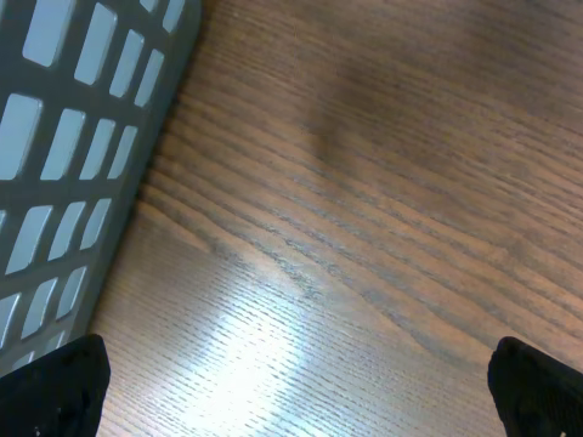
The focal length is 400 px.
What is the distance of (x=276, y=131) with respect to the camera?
0.227 meters

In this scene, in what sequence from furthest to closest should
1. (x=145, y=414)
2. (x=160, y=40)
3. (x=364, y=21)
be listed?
(x=145, y=414)
(x=364, y=21)
(x=160, y=40)

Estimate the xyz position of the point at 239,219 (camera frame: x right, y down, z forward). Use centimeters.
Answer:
(-3.0, 0.0, 23.3)

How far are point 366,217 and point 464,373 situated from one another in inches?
4.04

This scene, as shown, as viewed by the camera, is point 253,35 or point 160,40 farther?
point 253,35

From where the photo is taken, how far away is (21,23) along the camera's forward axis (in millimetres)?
105

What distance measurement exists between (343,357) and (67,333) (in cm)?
15.1

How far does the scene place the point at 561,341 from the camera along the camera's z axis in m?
0.208

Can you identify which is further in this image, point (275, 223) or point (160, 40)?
point (275, 223)

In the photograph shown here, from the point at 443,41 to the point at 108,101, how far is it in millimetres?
171

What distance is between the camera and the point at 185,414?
9.64 inches

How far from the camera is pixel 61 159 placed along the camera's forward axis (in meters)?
0.144

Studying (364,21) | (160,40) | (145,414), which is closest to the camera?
(160,40)

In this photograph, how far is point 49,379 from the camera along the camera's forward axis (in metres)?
0.075

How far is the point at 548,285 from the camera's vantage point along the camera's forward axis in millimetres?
208

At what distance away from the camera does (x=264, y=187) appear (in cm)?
23.0

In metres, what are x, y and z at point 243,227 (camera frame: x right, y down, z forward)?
(-0.028, 0.005, 0.233)

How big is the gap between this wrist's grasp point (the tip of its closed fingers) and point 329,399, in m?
0.154

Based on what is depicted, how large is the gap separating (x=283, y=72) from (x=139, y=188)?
4.39 inches

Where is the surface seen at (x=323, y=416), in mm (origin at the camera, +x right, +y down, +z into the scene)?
(19, 117, 231)

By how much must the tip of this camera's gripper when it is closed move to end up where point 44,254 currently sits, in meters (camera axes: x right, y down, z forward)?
(-0.099, -0.020, 0.062)

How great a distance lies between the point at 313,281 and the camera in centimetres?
22.8

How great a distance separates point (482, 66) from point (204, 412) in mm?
257

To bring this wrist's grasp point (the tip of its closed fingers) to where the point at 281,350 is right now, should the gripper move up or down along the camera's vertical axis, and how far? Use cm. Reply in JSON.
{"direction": "down", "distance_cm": 4.4}

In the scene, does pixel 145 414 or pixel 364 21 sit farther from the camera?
pixel 145 414

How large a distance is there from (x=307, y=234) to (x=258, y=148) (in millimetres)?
58

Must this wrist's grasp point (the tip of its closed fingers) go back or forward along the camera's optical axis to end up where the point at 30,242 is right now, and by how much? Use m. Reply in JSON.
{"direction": "forward", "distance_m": 0.050}
